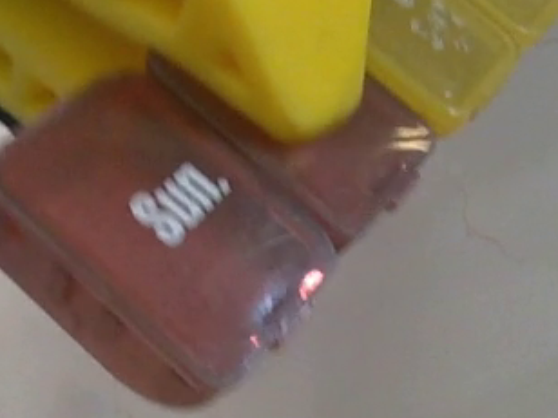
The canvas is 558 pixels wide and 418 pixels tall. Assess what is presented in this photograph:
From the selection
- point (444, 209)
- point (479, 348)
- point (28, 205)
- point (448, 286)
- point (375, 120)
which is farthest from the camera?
point (444, 209)

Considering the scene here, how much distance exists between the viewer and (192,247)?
0.08m

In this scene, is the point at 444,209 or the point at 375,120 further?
the point at 444,209

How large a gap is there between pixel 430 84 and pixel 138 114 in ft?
0.15

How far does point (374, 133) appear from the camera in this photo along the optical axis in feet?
0.34

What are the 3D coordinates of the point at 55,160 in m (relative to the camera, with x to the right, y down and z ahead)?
(-0.027, -0.006, 0.083)

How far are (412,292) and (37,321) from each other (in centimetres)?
29.9

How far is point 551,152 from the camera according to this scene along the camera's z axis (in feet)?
0.99

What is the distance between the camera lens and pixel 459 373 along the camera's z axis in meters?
0.26

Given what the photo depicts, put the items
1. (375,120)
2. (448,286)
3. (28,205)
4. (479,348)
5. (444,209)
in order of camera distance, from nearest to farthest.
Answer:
1. (28,205)
2. (375,120)
3. (479,348)
4. (448,286)
5. (444,209)

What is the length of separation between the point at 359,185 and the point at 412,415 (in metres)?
0.19

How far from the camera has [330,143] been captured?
0.10 metres

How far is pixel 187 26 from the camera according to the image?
89mm

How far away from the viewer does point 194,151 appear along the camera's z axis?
9.1 cm

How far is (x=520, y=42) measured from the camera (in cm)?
12.5

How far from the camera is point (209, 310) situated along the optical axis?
3.13 inches

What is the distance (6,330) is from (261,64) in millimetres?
483

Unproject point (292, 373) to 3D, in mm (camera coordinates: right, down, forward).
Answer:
(6, 73, 314)

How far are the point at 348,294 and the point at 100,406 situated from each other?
0.16m

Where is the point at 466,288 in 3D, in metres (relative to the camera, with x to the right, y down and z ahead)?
(0.072, 0.031, 0.286)

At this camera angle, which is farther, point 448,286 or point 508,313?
point 448,286

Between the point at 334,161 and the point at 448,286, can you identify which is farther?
the point at 448,286

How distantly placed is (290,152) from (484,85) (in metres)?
0.04
